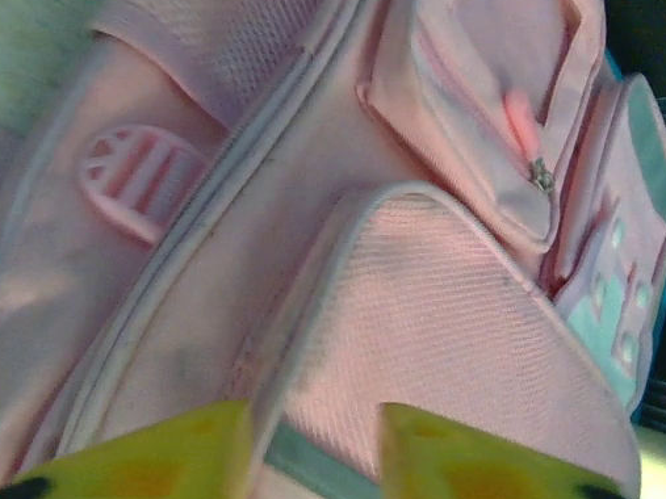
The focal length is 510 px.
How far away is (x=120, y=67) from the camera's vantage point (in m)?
0.15

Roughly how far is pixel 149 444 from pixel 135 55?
0.393ft

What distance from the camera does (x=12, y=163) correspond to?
0.546 feet

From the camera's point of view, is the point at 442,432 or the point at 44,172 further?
the point at 44,172

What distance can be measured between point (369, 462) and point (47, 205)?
0.390 ft

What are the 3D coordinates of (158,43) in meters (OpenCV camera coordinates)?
(-0.052, -0.062, 0.149)

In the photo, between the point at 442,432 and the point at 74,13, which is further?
the point at 74,13

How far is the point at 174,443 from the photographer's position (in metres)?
0.07

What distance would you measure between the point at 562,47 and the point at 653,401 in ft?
2.19

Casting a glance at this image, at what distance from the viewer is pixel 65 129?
0.14 metres

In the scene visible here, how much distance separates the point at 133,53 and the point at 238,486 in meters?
0.12

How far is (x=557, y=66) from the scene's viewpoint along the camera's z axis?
244mm

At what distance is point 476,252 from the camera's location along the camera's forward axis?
159 millimetres

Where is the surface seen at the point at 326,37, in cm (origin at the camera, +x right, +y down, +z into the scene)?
(-0.2, -6.6, 15.7)

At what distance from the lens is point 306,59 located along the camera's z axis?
0.507ft

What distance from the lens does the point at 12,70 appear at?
0.533 ft

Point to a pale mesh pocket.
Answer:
[438, 322]

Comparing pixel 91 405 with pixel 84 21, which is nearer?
pixel 91 405
